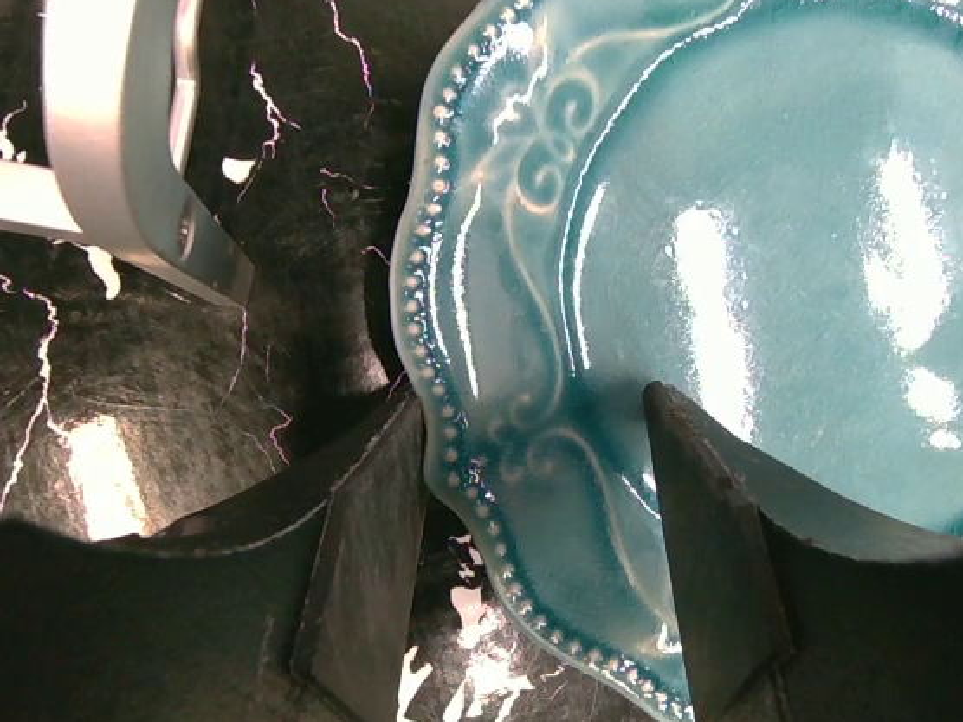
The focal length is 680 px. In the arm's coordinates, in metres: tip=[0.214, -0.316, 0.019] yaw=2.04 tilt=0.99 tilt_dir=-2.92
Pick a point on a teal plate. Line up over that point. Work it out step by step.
Teal plate: pixel (764, 156)
Where the gripper would land: (547, 407)
Error right in the picture ≈ 0.047 m
Error up in the picture ≈ 0.058 m
Picture right, in the arm's axes = (cos(yaw), sin(yaw)) = (cos(2.04), sin(2.04)) = (-0.452, 0.892)
Picture up, in the arm's axes = (-sin(yaw), cos(yaw)) = (-0.892, -0.452)
Move = error right · picture right + error up · picture up = 0.047 · (-0.452, 0.892) + 0.058 · (-0.892, -0.452) = (-0.073, 0.016) m
Target = tip + move = (0.214, -0.316) + (-0.073, 0.016) = (0.141, -0.300) m
Length of the move = √((-0.073)² + 0.016²) = 0.075 m
Lined up before moving (within 0.02 m)? 0.075 ≥ 0.02, so no
